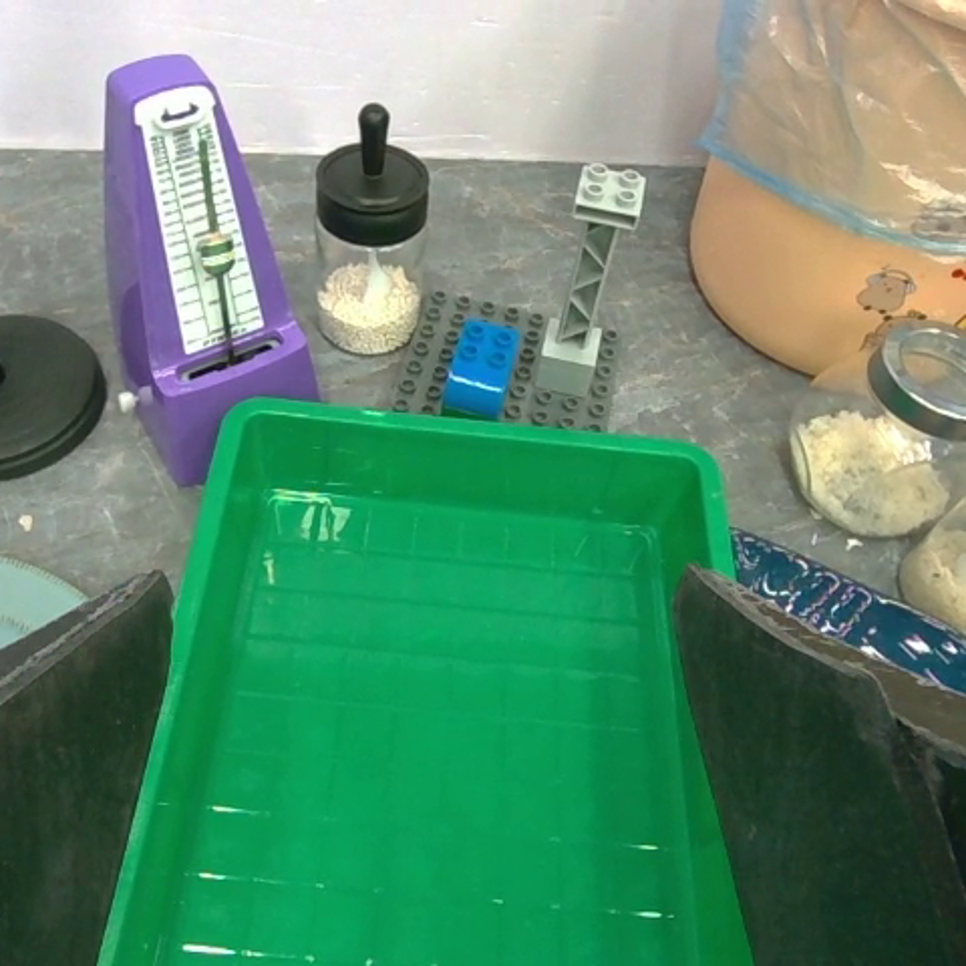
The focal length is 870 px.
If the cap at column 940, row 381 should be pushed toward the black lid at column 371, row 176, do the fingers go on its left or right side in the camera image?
right
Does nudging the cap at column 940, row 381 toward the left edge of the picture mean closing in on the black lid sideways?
yes
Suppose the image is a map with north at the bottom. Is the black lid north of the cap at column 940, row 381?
no
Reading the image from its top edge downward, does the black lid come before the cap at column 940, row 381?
yes
